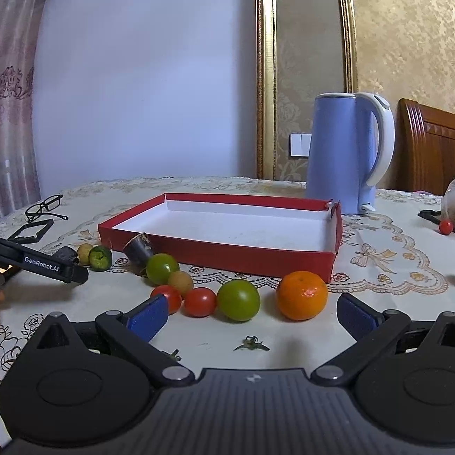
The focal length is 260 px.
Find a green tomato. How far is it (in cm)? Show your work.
Pixel: (239, 300)
Edges: (216, 300), (260, 300)
Span in pixels = 260 − 216 = 44 px
Actual span ≈ 3.6 cm
Distance from the camera = focal length × actual span ÷ span in pixels = 260 × 3.6 ÷ 44 = 21.3 cm
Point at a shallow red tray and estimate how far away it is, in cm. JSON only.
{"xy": [221, 253], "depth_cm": 27.7}
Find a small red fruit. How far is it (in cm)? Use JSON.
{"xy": [445, 226], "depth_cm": 37.0}
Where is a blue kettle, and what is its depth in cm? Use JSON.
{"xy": [344, 154], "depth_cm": 44.3}
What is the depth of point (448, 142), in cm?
91.4
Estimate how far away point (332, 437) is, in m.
0.04
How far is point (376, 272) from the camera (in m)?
0.27
